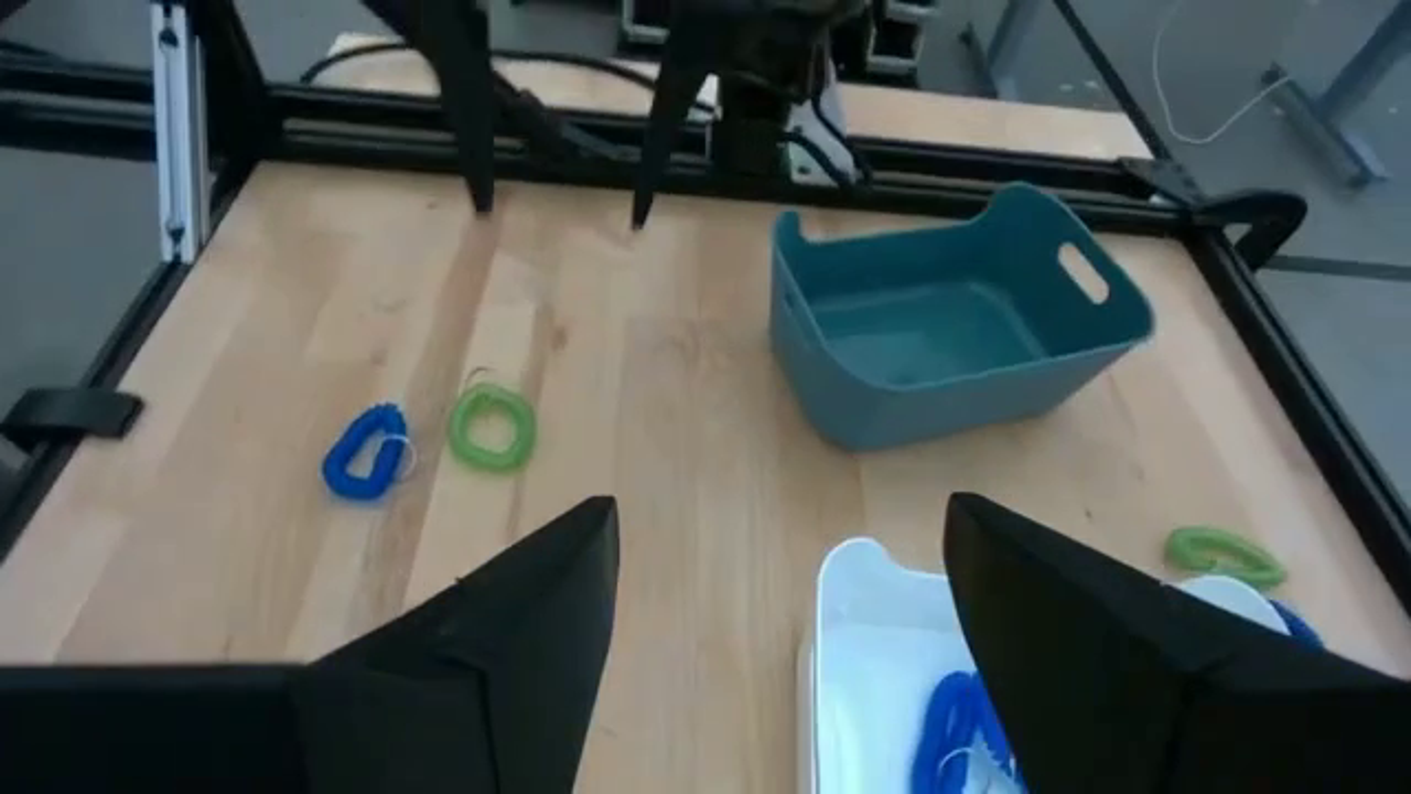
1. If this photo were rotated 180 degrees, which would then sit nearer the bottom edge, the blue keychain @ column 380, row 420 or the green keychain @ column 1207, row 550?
the blue keychain
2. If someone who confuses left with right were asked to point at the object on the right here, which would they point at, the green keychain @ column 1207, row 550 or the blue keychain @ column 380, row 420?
the blue keychain
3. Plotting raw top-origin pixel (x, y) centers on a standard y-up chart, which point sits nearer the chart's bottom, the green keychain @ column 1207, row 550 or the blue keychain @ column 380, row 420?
the blue keychain
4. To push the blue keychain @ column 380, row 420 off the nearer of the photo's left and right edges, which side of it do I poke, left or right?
right
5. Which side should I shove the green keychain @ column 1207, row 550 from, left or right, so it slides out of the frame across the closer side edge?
left
